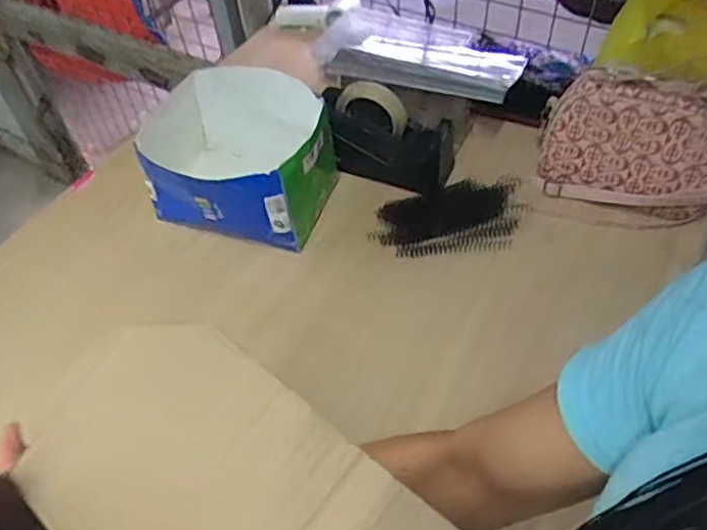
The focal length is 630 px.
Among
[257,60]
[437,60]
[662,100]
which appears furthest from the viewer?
[257,60]

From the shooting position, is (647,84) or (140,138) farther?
(140,138)

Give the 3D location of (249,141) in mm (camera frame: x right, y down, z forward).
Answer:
(-164, -194, 1001)

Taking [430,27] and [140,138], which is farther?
[430,27]

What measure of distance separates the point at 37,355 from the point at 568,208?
0.726 metres

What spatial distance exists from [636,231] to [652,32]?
0.974 ft

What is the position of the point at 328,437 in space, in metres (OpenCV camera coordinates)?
(-0.013, 0.092, 0.339)

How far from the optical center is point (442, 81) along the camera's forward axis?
0.966 m

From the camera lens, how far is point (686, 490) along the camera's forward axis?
23.6cm

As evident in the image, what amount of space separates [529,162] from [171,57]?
99.1 centimetres

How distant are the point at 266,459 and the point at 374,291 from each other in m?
0.549

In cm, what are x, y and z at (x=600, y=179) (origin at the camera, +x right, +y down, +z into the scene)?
(35.4, -12.3, 91.3)

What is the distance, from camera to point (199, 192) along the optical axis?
0.800 meters

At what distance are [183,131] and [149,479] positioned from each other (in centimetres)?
73.8

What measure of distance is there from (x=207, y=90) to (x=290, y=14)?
476 mm

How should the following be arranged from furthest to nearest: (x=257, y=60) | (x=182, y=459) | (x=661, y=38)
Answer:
(x=257, y=60)
(x=661, y=38)
(x=182, y=459)

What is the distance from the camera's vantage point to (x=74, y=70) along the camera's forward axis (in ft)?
6.499

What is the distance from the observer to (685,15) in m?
0.923

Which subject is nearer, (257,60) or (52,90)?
(257,60)

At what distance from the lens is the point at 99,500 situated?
347 mm

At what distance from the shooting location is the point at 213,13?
4.583 ft

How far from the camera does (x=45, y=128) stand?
2353 mm

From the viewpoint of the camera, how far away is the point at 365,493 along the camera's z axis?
1.075 ft
